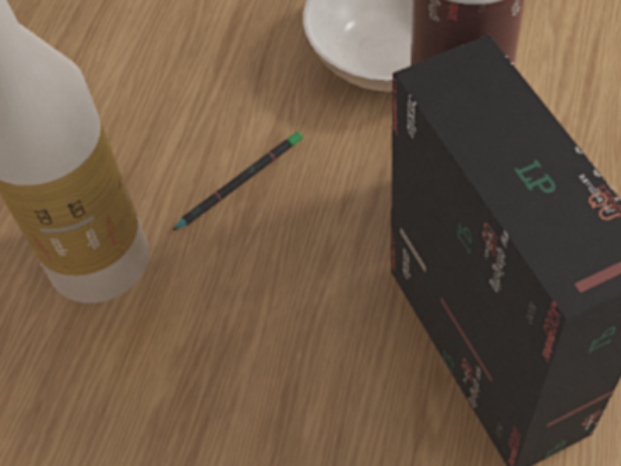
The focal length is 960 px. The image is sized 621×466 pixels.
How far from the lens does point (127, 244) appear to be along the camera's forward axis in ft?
2.229

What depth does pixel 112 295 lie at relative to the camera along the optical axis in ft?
2.314

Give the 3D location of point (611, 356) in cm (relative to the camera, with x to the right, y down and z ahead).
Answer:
(16.1, 6.6, 51.0)

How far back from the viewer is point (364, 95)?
0.796 metres

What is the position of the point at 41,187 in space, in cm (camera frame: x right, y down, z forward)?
(-16.2, -2.7, 58.4)

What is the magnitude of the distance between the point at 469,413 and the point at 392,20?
1.189 feet

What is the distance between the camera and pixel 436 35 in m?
0.546

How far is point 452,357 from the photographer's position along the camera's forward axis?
0.639m

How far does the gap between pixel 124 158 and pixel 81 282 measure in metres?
0.134

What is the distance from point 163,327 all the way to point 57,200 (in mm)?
139

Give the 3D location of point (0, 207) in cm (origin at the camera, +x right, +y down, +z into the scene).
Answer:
(-24.1, -2.0, 75.9)

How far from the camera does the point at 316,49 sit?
762 millimetres

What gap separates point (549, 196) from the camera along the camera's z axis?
46.9 centimetres

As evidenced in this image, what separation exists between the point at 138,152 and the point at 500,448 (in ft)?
1.204

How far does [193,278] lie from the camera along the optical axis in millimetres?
714

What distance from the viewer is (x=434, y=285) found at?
0.610m
